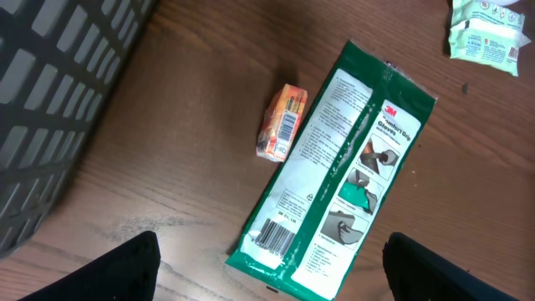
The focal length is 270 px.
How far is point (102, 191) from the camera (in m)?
0.28
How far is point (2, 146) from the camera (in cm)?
14.0
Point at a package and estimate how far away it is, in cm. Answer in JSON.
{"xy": [311, 221], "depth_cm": 31.0}
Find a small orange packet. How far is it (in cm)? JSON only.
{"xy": [282, 115], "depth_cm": 26.7}
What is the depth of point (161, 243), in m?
0.29
